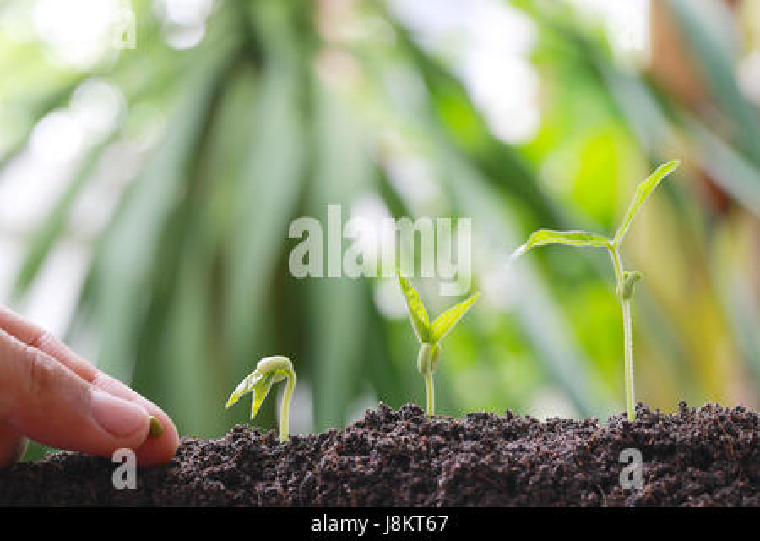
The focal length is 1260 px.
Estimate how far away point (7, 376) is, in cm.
30.4
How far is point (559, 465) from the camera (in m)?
0.289
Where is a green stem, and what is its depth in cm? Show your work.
Pixel: (625, 335)
Edges: (613, 244), (632, 420)
Apparent span = √((632 - 613)² + (420 - 244)²) = 177 px
Real span ≈ 4.3 cm
Distance from the camera = focal length × real span / apparent span = 1260 × 4.3 / 177 = 30.6 cm
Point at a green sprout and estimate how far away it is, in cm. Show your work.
Pixel: (617, 262)
Edges: (630, 418), (637, 188)
Apparent span = √((637 - 630)² + (418 - 188)²) = 230 px
Real span ≈ 5.3 cm
Distance from the camera = focal length × real span / apparent span = 1260 × 5.3 / 230 = 29.0 cm
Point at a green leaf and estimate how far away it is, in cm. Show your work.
Pixel: (561, 239)
Edges: (512, 254), (608, 239)
Apparent span = √((608 - 512)² + (254 - 239)²) = 97 px
Real span ≈ 2.2 cm
Distance from the camera = focal length × real span / apparent span = 1260 × 2.2 / 97 = 28.6 cm
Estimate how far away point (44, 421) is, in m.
0.313
